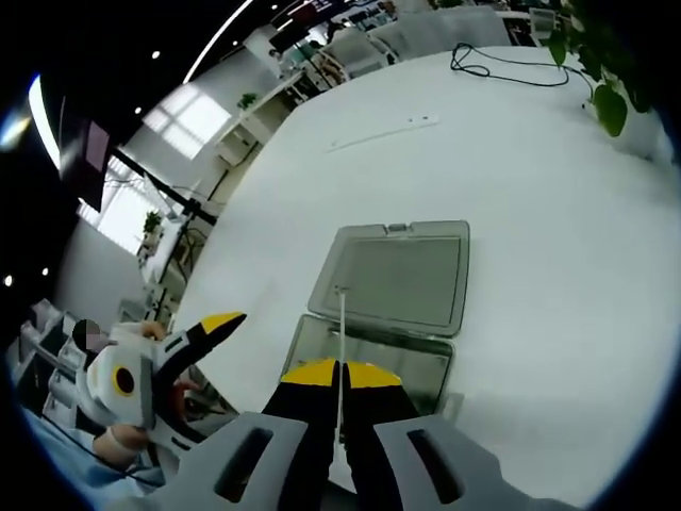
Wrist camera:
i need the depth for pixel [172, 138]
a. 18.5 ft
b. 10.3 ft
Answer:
b.
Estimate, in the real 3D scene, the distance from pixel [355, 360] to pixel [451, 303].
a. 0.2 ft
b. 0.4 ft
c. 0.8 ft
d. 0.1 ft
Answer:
b.
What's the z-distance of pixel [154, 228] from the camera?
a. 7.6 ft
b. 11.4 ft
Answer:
a.
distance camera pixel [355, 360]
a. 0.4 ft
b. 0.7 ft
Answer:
b.
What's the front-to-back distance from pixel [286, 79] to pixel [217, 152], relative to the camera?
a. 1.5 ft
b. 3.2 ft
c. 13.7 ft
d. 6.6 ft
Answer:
b.
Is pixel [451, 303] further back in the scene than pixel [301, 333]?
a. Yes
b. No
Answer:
b.
